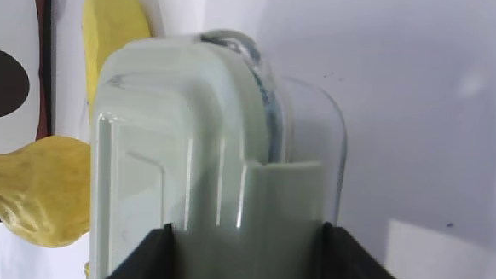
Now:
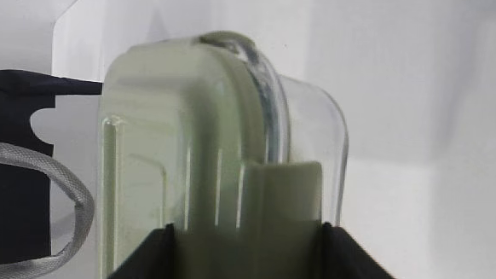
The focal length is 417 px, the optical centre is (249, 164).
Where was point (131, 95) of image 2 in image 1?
moved
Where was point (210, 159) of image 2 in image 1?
moved
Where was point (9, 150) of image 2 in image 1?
out of view
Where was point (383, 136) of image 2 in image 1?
[258, 26]
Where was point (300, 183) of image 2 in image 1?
moved
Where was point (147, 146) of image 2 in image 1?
moved
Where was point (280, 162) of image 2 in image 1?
moved
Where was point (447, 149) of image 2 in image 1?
[333, 53]
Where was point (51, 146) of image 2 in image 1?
out of view
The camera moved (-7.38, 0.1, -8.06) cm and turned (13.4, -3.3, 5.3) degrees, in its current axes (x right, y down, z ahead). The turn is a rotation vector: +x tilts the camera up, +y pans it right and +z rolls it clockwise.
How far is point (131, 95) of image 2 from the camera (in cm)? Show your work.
Same point in image 1: it moved, so can't triangulate
Estimated depth ≈ 12.8 cm
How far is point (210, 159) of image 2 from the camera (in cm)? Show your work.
Same point in image 1: it moved, so can't triangulate
Estimated depth ≈ 9.9 cm
